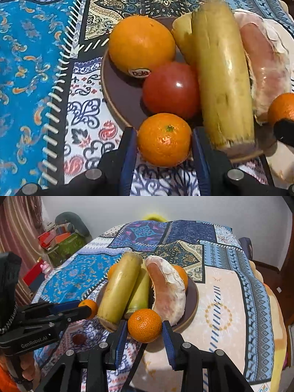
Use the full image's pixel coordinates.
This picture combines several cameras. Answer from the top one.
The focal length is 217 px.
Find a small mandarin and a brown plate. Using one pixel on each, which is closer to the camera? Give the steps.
Small mandarin: at (162, 148), depth ≈ 11.8 cm
Brown plate: at (112, 94), depth ≈ 17.3 cm
Compare the depths: 11.8 < 17.3
Answer: small mandarin
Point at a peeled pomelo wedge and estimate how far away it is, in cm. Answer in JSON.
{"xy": [265, 63], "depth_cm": 18.1}
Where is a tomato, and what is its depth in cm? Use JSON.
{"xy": [172, 91], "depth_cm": 15.5}
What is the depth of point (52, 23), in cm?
23.0
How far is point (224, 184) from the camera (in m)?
0.075
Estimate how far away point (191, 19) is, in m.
0.159
